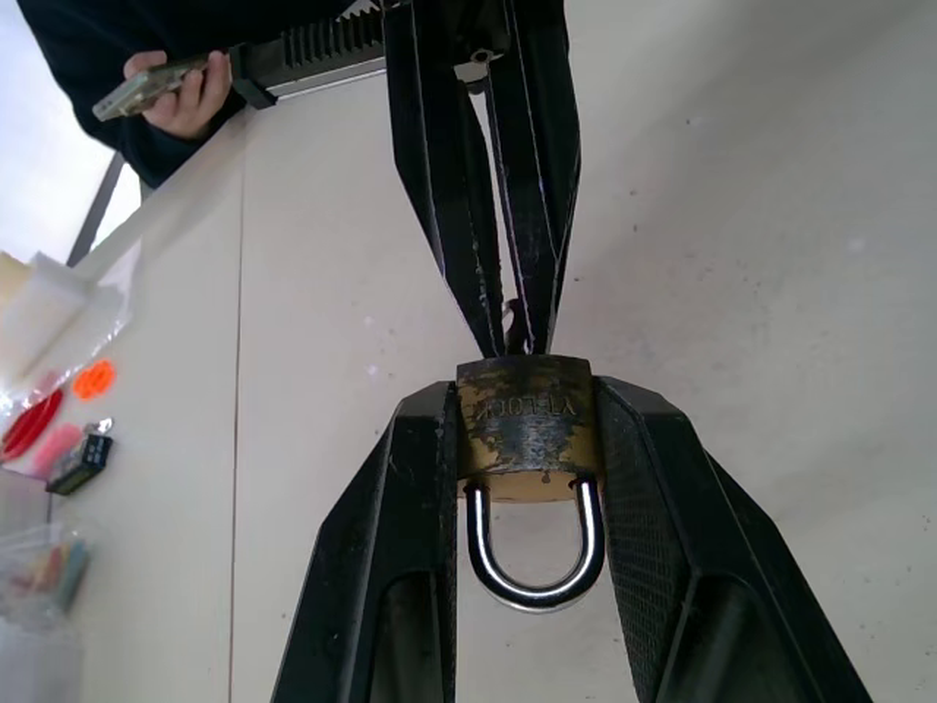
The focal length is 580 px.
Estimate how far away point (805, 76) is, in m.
0.22
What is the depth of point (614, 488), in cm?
8.5
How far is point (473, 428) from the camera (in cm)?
9.0
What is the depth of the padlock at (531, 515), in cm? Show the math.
Actual span ~ 3.8 cm
Edge pixels: (526, 355), (535, 612)
Apparent span = sqrt((535 - 526)**2 + (612 - 355)**2) = 257 px
Distance from the camera = focal length * actual span / apparent span = 580 * 3.8 / 257 = 8.6 cm
